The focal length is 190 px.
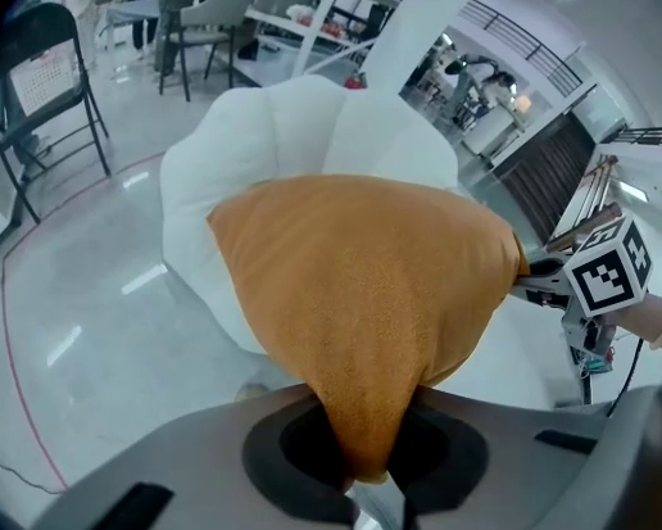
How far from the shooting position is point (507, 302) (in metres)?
1.120

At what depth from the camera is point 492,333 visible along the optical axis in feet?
3.225

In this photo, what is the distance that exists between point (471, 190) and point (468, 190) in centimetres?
5.2

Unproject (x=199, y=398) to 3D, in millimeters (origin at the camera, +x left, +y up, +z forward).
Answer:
(380, -358, 426)

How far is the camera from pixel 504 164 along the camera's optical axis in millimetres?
1889

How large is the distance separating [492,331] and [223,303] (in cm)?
147.7

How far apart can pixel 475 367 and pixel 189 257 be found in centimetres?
133.8

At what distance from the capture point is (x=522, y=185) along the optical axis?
197.3cm

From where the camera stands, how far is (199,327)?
0.521 metres

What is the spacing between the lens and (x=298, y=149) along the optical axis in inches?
22.42

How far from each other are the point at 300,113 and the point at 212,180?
319 mm

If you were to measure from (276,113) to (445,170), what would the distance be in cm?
53.2

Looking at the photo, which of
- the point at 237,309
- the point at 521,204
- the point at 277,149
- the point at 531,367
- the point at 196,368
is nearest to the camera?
the point at 237,309

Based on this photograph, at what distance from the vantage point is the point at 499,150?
6.849ft

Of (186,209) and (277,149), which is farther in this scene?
(277,149)

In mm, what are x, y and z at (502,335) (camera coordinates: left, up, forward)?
(-1215, -493, 1010)

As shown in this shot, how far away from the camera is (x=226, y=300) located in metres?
0.407

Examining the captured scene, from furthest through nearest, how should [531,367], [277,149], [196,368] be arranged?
1. [531,367]
2. [277,149]
3. [196,368]

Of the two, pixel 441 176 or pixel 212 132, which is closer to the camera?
pixel 212 132

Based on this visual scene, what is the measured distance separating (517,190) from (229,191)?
3.430m

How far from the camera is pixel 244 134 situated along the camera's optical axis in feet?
1.518

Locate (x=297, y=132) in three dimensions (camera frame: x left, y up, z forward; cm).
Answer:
(11.2, 40.3, 54.1)

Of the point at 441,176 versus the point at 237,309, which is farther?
the point at 441,176
